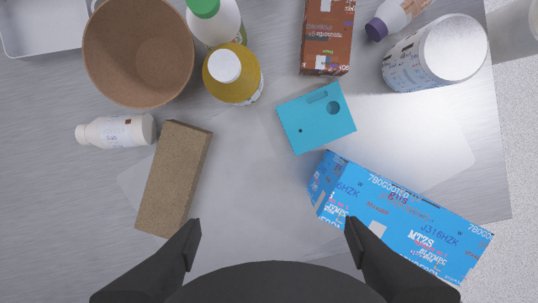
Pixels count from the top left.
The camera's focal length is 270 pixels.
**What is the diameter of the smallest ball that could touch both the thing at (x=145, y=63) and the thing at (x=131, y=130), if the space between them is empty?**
Roughly 2 cm.

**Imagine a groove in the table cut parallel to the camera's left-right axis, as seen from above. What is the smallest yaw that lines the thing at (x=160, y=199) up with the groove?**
Roughly 71°.

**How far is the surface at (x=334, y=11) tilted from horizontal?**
Roughly 0°.

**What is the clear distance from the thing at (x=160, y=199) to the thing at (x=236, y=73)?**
Roughly 5 cm.

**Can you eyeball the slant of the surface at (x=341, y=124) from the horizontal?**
Roughly 0°.

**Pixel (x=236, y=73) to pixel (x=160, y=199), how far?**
Roughly 23 cm.

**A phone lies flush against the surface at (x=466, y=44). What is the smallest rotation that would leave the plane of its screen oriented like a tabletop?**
Roughly 0°.

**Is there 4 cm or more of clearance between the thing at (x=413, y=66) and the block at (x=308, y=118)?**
Yes.

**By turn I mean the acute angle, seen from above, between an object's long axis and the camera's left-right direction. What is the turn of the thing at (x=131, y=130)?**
Roughly 5°.

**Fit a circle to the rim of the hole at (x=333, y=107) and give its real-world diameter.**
Roughly 2 cm.

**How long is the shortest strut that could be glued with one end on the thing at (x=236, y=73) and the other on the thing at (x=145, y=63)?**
Roughly 2 cm.

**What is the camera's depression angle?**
Roughly 83°.

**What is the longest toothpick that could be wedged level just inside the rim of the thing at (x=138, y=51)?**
Roughly 14 cm.

